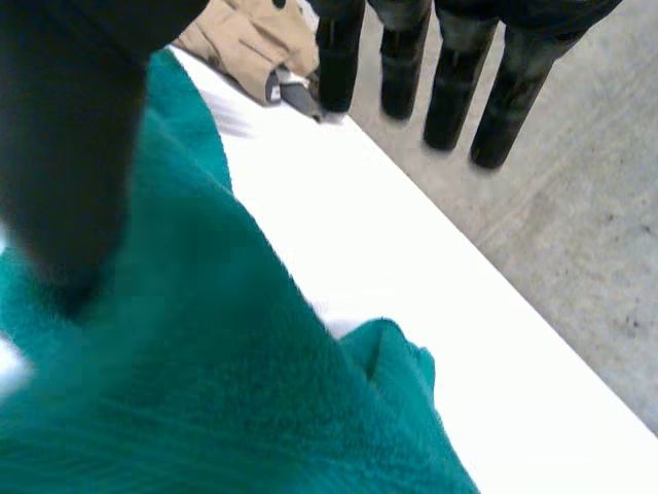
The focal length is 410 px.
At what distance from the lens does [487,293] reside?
498 mm

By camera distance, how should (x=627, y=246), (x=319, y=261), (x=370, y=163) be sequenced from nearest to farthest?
(x=319, y=261) → (x=627, y=246) → (x=370, y=163)

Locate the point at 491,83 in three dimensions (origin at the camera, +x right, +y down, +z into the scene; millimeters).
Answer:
(253, -243, 612)

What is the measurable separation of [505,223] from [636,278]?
174 mm

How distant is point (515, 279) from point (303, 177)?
36.1cm

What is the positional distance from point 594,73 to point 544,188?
0.520 ft

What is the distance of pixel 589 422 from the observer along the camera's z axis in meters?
0.397

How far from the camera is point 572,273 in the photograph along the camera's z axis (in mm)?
541

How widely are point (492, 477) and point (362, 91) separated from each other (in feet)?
2.288

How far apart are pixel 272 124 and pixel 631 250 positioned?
1.548 feet

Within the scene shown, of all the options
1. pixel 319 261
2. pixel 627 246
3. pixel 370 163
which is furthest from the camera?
pixel 370 163

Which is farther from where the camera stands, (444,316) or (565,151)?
(565,151)

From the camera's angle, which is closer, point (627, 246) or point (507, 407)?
point (507, 407)

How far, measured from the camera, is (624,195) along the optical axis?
0.504 metres

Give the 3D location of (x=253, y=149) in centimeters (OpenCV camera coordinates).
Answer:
(-7.4, -9.6, 41.5)

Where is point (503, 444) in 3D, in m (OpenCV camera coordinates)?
(0.127, 0.144, 0.288)

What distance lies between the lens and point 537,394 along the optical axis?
0.374 metres

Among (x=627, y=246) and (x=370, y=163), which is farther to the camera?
(x=370, y=163)

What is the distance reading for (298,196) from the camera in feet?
1.287

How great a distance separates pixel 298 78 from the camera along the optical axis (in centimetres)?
57.9

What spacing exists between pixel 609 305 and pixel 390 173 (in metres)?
0.348

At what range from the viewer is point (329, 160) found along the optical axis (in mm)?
522

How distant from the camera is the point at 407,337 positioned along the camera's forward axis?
0.320m
